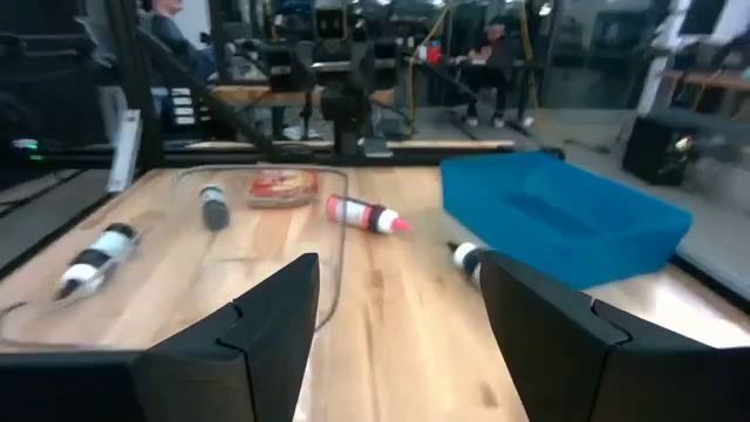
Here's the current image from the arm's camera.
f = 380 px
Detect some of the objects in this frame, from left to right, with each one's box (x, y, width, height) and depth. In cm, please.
1. black and white bottle: [56, 223, 80, 77], 35.2 cm
2. red food package: [248, 169, 71, 38], 60.0 cm
3. white bottle with red cap: [327, 195, 84, 39], 48.1 cm
4. blue plastic bin: [441, 152, 250, 138], 51.4 cm
5. black and white bottle: [448, 243, 37, 45], 39.6 cm

